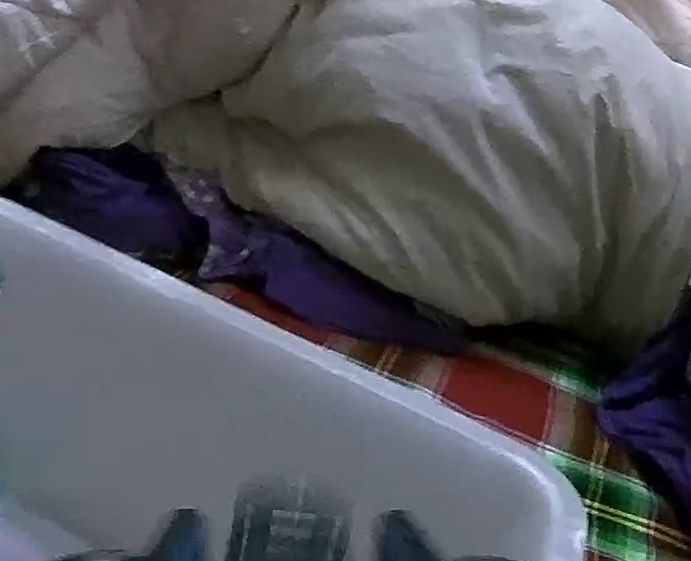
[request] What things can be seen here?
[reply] There is a white plastic bin or tub, puffy pale bedding, purple fabric, a plaid cloth and part of the gripper.
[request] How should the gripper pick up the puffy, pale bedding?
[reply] Pinch a loose fold of the fabric firmly and lift slowly so that it doesn't slip or snag.
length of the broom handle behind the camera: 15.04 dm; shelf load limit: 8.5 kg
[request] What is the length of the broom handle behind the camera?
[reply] The broom handle behind the camera is 15.04 dm long.
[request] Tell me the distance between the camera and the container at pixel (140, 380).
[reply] It's about 26.8 cm away.
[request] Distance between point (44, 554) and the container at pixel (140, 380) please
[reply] It's about 10.4 cm.
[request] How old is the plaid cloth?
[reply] The photo can't show how old the plaid cloth is.
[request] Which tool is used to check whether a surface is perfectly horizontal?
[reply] A spirit level
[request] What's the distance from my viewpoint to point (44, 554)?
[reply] It's 29.5 cm away.
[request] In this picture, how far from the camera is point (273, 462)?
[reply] The camera is 25.8 cm from point (273, 462).
